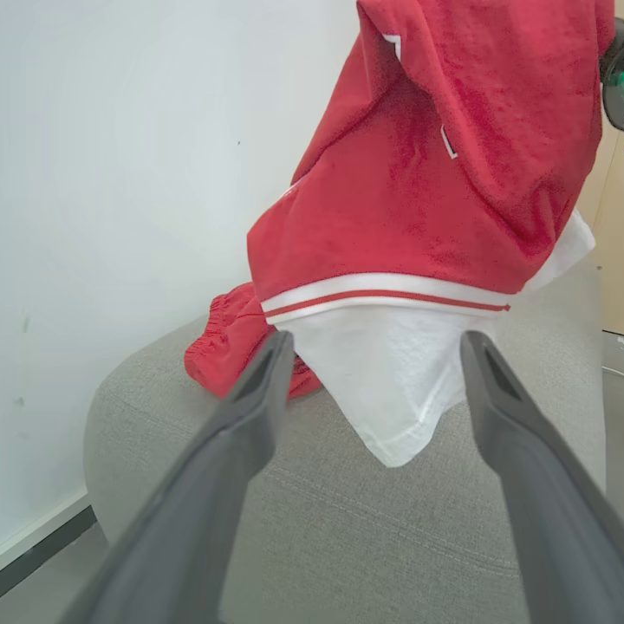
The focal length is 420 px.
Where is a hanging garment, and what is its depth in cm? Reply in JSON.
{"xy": [425, 173], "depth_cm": 21.5}
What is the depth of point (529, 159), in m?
0.203
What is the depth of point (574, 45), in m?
0.192
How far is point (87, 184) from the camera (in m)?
0.519
